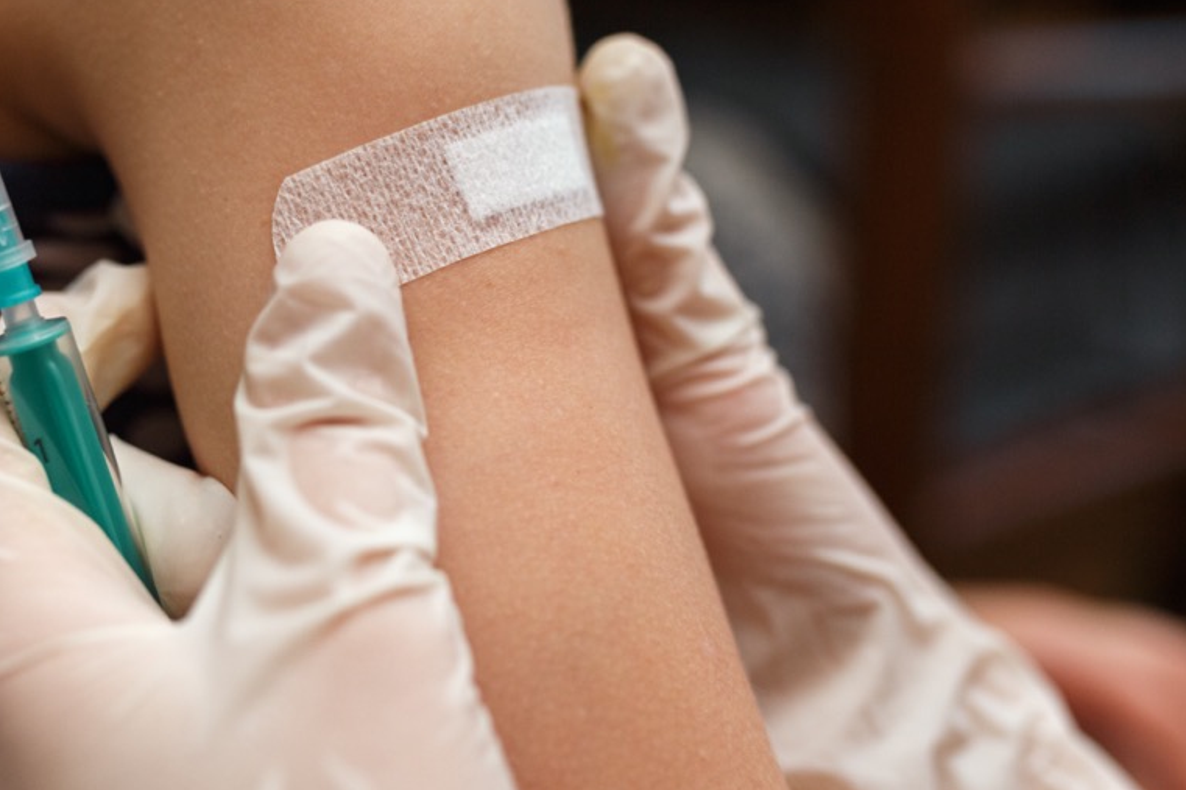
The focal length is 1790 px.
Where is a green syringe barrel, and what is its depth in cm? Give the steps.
Location: (64, 423)
Edges: (13, 310), (155, 596)
Size in pixels = √((155 − 13)² + (596 − 310)²) = 319 px
Actual size ≈ 4.0 cm
Depth = focal length × actual size ÷ size in pixels = 1790 × 4.0 ÷ 319 = 22.4 cm
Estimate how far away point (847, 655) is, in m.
0.291
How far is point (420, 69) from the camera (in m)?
0.235
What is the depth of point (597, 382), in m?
0.241
